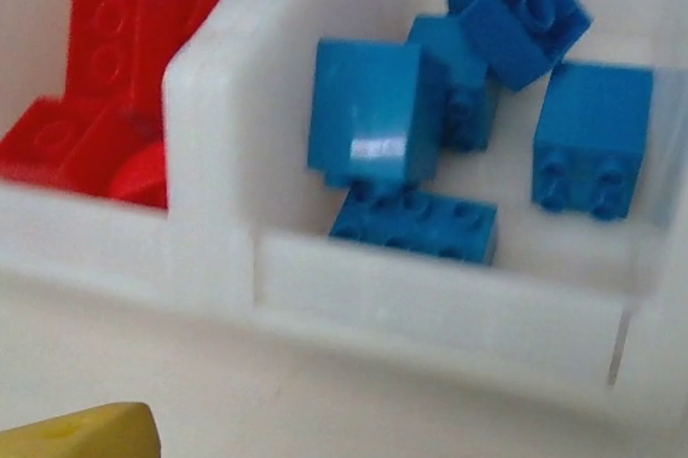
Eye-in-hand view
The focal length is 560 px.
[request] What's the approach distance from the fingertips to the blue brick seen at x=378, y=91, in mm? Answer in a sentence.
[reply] Along where the gripper points, the separation between its tips and the blue brick seen at x=378, y=91 is 88 millimetres.
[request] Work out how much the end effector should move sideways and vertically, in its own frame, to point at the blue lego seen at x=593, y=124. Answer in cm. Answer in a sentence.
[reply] To center the blue lego seen at x=593, y=124 on the tool axis, the gripper moves 4.7 centimetres right and 2.7 centimetres up.
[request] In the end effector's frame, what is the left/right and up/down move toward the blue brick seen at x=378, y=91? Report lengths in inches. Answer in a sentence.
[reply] The sideways and vertical offset from the gripper's axis to the blue brick seen at x=378, y=91 is 0.6 inches left and 1.5 inches up.
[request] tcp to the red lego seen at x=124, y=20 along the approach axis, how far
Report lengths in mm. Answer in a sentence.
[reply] The forward distance from the fingertips along the approach axis to the red lego seen at x=124, y=20 is 133 millimetres.
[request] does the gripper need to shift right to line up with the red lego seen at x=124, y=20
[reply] No
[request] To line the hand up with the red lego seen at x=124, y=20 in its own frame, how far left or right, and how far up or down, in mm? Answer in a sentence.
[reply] The alignment correction needed for the red lego seen at x=124, y=20 in the end effector's frame is 107 millimetres left and 52 millimetres up.
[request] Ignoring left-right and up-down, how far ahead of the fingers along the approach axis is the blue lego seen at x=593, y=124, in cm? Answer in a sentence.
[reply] Moving straight along its axis, the tool tip reaches the level of the blue lego seen at x=593, y=124 after 9.4 centimetres.
